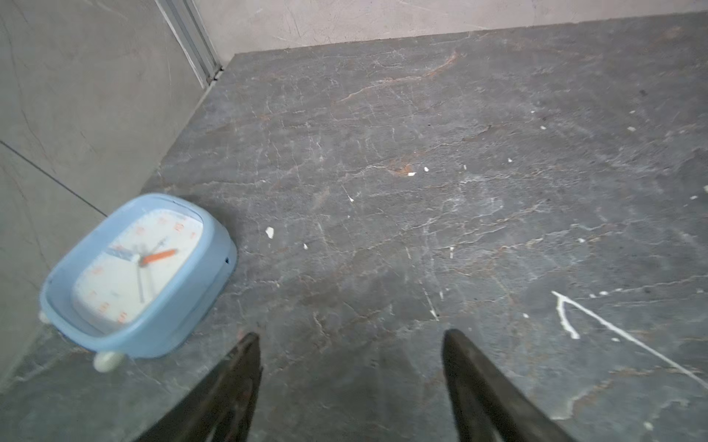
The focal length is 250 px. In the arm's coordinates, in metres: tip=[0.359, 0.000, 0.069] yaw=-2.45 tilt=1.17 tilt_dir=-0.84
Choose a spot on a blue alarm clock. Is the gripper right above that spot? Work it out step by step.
Blue alarm clock: at (134, 271)
Spot straight below the gripper: (364, 376)
Gap right in the picture ≈ -0.146 m
Gap up in the picture ≈ 0.054 m
Picture right, in the arm's axes = (cos(yaw), sin(yaw)) = (cos(-2.45), sin(-2.45)) = (-0.770, -0.638)
Picture up, in the arm's axes = (-sin(yaw), cos(yaw)) = (0.638, -0.770)
Move = gap right × picture right + gap up × picture up = -0.146 × (-0.770, -0.638) + 0.054 × (0.638, -0.770) = (0.147, 0.052) m
New position = tip + move = (0.359, 0.000) + (0.147, 0.052) = (0.506, 0.052) m
Distance to move = √(0.147² + 0.052²) = 0.156 m
Lined up (within 0.02 m)? 0.156 ≥ 0.02, so no
